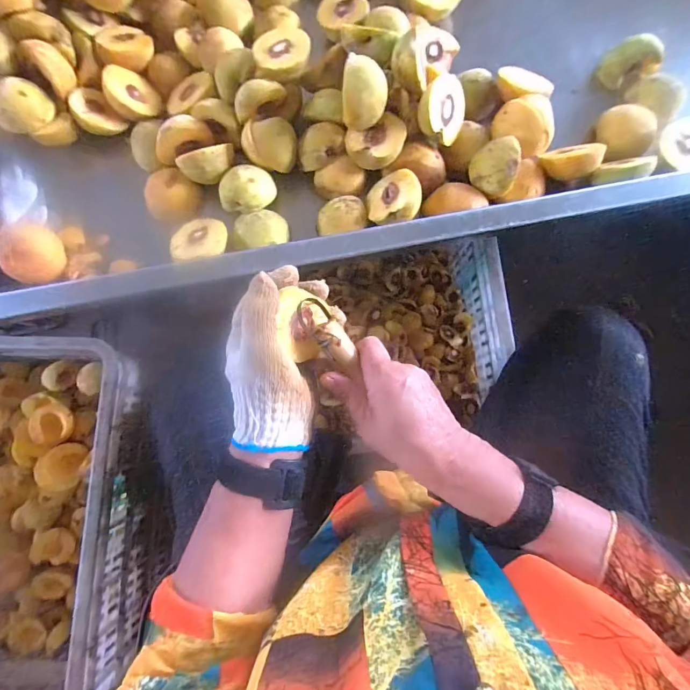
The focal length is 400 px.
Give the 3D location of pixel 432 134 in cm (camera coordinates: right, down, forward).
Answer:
(8.9, -21.3, 40.3)

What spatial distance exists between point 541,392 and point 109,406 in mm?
558

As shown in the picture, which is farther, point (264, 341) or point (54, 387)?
point (54, 387)

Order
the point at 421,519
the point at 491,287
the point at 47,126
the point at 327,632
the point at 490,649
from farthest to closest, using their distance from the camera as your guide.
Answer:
the point at 491,287 > the point at 47,126 > the point at 421,519 > the point at 327,632 > the point at 490,649

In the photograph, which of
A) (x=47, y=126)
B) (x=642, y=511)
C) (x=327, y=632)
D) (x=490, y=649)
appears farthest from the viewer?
(x=47, y=126)

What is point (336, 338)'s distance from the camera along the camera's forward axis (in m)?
0.29

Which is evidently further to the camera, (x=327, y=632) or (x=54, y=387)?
(x=54, y=387)

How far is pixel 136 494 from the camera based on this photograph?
0.65 meters

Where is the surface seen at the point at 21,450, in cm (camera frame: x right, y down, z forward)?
(-48.7, 15.9, 59.9)

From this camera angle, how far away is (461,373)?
2.122 feet

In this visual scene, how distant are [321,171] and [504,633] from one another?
41.1 centimetres

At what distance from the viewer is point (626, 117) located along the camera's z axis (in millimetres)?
426

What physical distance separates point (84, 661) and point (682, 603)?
64.7 cm

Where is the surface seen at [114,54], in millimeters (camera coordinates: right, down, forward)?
(-259, -326, 446)

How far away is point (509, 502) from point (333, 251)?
259mm

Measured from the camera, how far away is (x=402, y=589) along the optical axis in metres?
0.25

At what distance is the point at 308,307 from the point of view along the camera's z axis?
11.96 inches

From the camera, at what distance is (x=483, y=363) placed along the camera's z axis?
24.03 inches

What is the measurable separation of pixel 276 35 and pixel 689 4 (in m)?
0.54

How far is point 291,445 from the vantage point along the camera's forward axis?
28.5cm

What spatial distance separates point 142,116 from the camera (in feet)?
1.49

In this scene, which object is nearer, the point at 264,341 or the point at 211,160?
the point at 264,341

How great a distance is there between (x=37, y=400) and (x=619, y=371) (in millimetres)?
768
